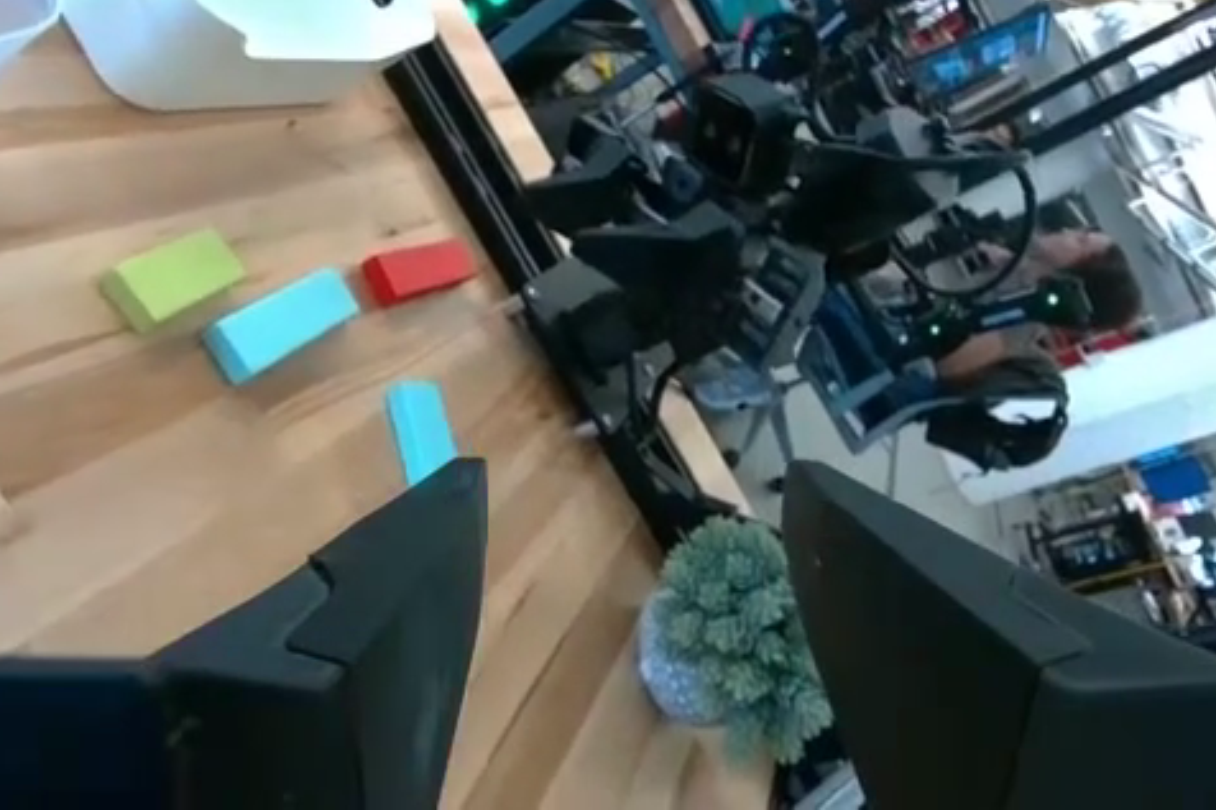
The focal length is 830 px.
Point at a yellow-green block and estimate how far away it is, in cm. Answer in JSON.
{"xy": [164, 282], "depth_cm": 36.2}
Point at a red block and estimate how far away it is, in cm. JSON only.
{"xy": [407, 272], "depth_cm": 49.9}
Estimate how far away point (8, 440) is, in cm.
29.5
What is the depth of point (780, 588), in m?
0.477
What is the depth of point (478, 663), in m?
0.434
